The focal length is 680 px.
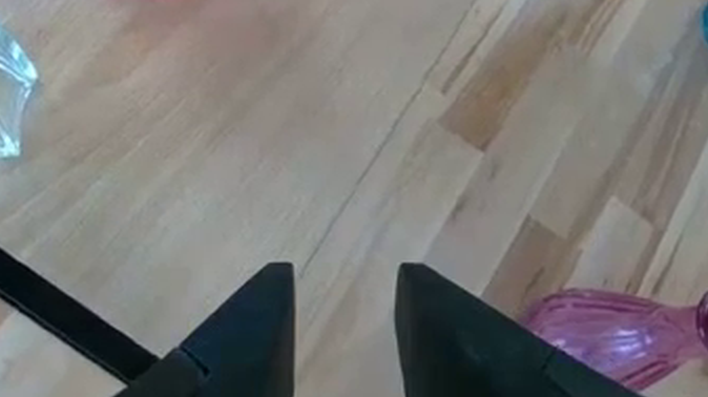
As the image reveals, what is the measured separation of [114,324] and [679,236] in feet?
1.294

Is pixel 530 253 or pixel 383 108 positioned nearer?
pixel 383 108

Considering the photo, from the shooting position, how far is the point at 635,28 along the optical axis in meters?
0.531

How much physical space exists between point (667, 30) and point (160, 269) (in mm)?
451

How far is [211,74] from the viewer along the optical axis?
280 mm

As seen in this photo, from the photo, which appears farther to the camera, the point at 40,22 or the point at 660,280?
the point at 660,280

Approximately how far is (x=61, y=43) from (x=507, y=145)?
12.07 inches

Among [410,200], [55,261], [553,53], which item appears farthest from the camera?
[553,53]

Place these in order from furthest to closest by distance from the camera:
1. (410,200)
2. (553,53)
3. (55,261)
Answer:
1. (553,53)
2. (410,200)
3. (55,261)

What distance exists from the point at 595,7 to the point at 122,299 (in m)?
0.430

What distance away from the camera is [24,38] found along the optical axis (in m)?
0.262

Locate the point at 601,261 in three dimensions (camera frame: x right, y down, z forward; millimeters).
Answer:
(162, 41, 467)

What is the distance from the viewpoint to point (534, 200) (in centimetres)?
46.8

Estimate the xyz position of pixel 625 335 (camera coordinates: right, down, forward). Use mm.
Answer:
(136, 69, 360)

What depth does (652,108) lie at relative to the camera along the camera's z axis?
0.513 meters

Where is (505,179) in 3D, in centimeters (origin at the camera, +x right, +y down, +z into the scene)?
(10.0, -1.3, 46.7)

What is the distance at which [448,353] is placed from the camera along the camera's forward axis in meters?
0.083

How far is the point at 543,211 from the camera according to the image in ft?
1.532

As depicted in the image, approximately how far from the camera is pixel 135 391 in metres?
0.063

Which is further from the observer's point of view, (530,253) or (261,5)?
(530,253)

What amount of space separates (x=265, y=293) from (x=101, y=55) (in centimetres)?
21.2

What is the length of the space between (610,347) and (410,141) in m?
0.174

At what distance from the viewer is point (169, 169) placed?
0.264 m
